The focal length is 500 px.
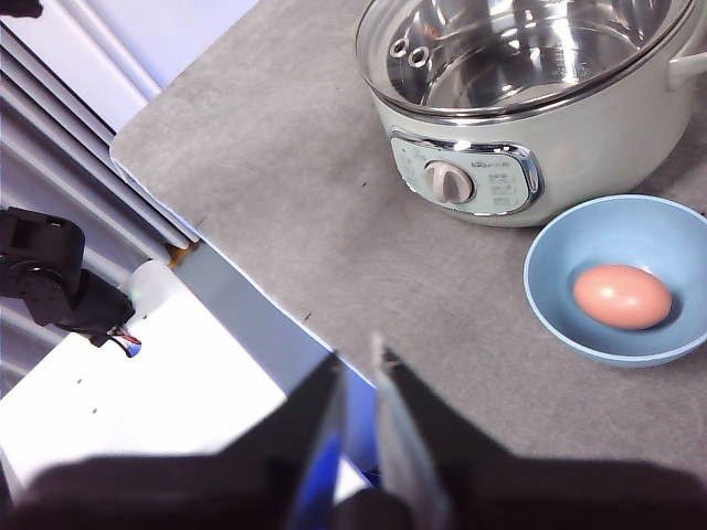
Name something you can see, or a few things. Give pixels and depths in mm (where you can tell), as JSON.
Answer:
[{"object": "sage-green steamer", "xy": [586, 165], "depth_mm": 335}, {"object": "clear glass lid", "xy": [519, 50]}, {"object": "blue plate", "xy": [574, 248], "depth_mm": 361}, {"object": "brown egg", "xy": [621, 296], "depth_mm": 325}]

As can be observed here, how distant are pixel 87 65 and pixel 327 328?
46.94 inches

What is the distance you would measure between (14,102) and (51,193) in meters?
0.251

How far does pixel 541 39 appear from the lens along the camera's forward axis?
445 mm

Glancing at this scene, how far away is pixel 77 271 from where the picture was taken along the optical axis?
47.5 cm

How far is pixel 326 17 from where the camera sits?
72.4 cm

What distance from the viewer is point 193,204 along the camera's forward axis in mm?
607

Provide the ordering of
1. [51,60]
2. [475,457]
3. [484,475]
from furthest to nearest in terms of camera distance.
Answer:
[51,60] > [475,457] > [484,475]

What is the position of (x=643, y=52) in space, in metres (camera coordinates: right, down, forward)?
(0.165, -0.124, 0.293)

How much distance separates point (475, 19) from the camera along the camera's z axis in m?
0.438

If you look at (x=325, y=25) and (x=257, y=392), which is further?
(x=325, y=25)

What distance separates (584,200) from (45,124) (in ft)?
4.489

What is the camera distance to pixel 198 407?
17.84 inches

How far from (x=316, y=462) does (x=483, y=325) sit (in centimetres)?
31.4

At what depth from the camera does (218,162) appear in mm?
635

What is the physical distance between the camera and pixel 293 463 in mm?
74

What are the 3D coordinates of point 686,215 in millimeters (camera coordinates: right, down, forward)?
(208, -31, 321)

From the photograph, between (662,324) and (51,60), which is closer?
(662,324)
